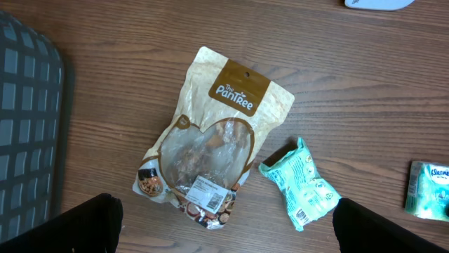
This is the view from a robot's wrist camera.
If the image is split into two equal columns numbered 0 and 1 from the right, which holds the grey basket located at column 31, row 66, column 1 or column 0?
Column 1
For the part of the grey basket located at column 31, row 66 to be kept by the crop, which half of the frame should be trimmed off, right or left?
Right
